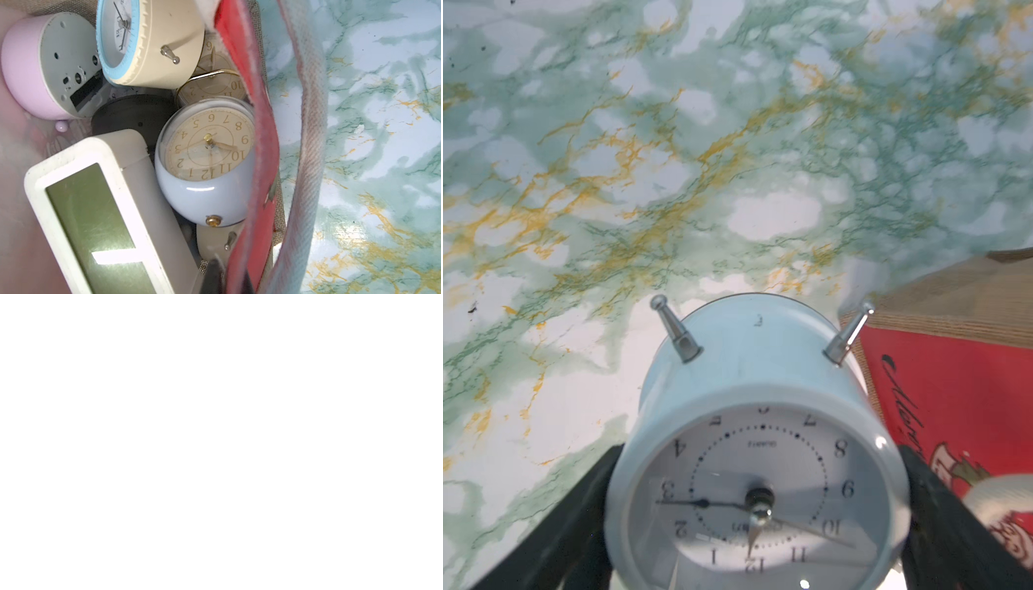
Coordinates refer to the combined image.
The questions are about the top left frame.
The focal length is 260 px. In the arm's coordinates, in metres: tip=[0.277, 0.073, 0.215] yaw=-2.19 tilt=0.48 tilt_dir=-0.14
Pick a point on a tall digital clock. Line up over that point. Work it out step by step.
Tall digital clock: at (106, 252)
Going straight down, the gripper lands at: (237, 209)
Error right in the image ≈ -0.079 m
Error up in the image ≈ -0.025 m
Image right, in the arm's axes = (cos(yaw), sin(yaw)) = (cos(-2.19), sin(-2.19)) = (-0.580, -0.814)
Image up, in the arm's axes = (-sin(yaw), cos(yaw)) = (0.814, -0.580)
Move = error right * image right + error up * image up = -0.079 * (-0.580, -0.814) + (-0.025) * (0.814, -0.580) = (0.025, 0.079) m
Target = tip + move = (0.277, 0.073) + (0.025, 0.079) = (0.302, 0.152) m
Length of the move = sqrt(0.025^2 + 0.079^2) = 0.083 m
Already lined up (within 0.02 m)? 0.083 >= 0.02, so no
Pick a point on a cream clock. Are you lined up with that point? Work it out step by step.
Cream clock: at (150, 21)
Going straight down, the gripper lands at: (237, 209)
Error right in the image ≈ -0.055 m
Error up in the image ≈ 0.112 m
Image right, in the arm's axes = (cos(yaw), sin(yaw)) = (cos(-2.19), sin(-2.19)) = (-0.580, -0.814)
Image up, in the arm's axes = (-sin(yaw), cos(yaw)) = (0.814, -0.580)
Move = error right * image right + error up * image up = -0.055 * (-0.580, -0.814) + 0.112 * (0.814, -0.580) = (0.123, -0.020) m
Target = tip + move = (0.277, 0.073) + (0.123, -0.020) = (0.400, 0.053) m
Length of the move = sqrt(0.123^2 + (-0.020)^2) = 0.125 m
Lined up (within 0.02 m)? 0.125 >= 0.02, so no
